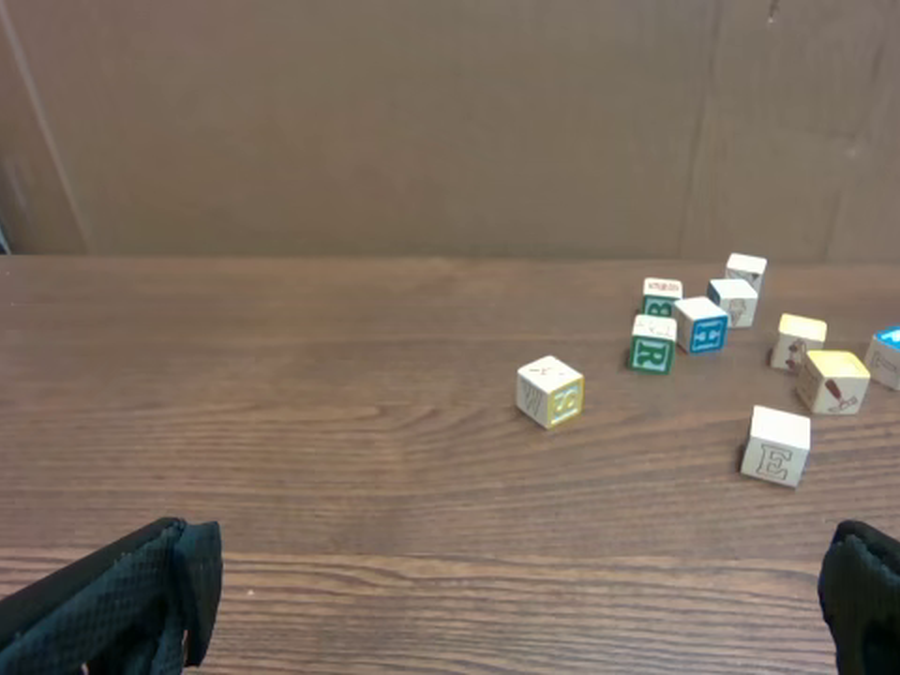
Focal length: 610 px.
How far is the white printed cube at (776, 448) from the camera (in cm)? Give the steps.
Physical size ≈ 3.9 cm
Endpoints: (769, 481), (785, 413)
Size in pixels = √((785 − 769)² + (481 − 413)²) = 70 px
Distance from the camera = focal length × physical size ÷ size in pixels = 610 × 3.9 ÷ 70 = 34.0 cm
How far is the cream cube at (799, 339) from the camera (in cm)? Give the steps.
Physical size ≈ 4.1 cm
Endpoints: (791, 372), (806, 317)
Size in pixels = √((806 − 791)² + (372 − 317)²) = 57 px
Distance from the camera = focal length × physical size ÷ size in pixels = 610 × 4.1 ÷ 57 = 43.9 cm
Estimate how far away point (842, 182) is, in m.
0.580
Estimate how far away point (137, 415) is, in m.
0.399
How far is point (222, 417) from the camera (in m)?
0.398
